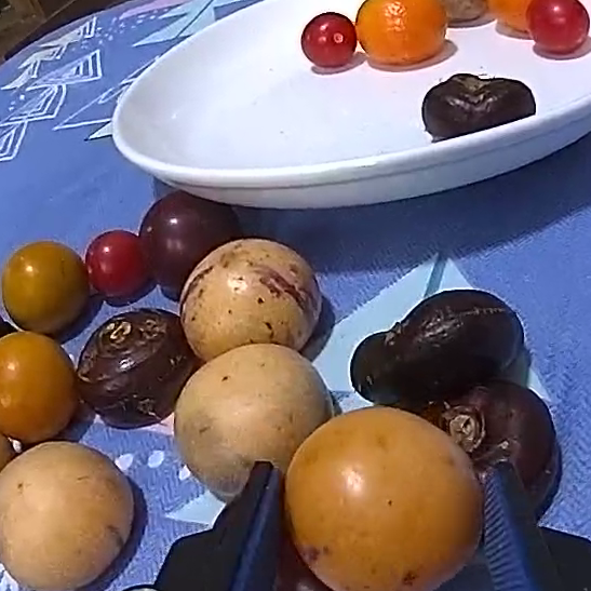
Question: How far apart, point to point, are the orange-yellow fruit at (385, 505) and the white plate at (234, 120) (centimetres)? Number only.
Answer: 26

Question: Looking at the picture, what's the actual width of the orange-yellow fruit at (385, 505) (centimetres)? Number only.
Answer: 4

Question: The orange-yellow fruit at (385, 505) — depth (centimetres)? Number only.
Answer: 11

